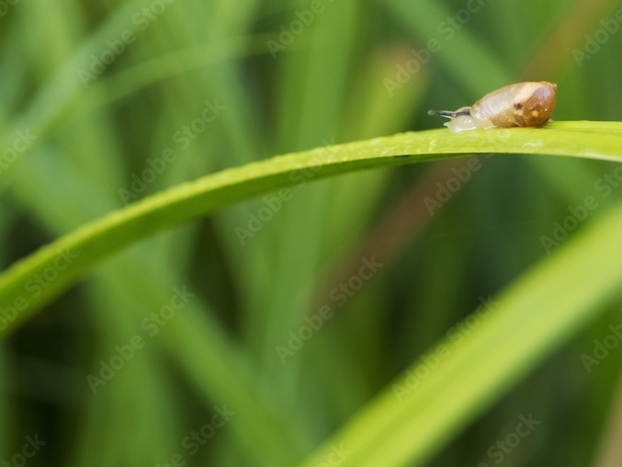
Please work out how wide the snail shell @ (505, 108) is.
4 millimeters.

Depth to the snail shell @ (505, 108), please.
(A) 326 millimeters (B) 104 millimeters (C) 184 millimeters (D) 59 millimeters
(B)

